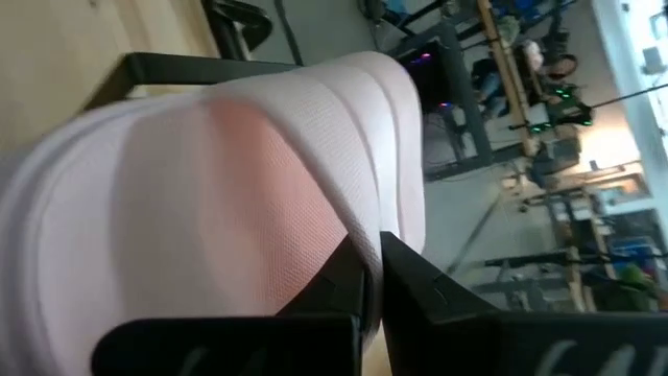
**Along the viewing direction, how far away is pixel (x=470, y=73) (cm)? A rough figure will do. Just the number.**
276

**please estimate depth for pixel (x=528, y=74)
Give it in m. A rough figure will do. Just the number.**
2.57

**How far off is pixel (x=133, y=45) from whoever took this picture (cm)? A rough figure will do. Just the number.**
30

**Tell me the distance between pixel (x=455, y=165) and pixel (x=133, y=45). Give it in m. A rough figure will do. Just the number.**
2.96

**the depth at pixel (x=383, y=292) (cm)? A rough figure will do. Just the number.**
8

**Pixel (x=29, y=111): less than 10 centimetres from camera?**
No

